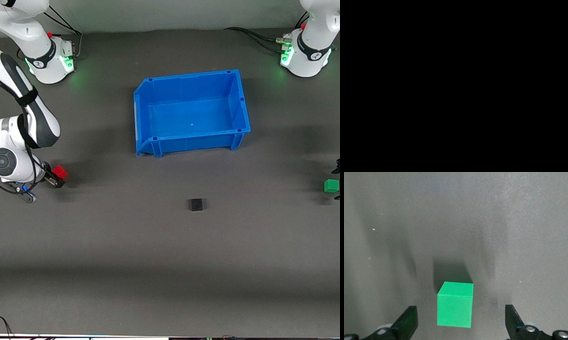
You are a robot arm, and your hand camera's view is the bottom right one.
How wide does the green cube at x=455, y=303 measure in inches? About 1.4 inches
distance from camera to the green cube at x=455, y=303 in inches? About 5.9 inches
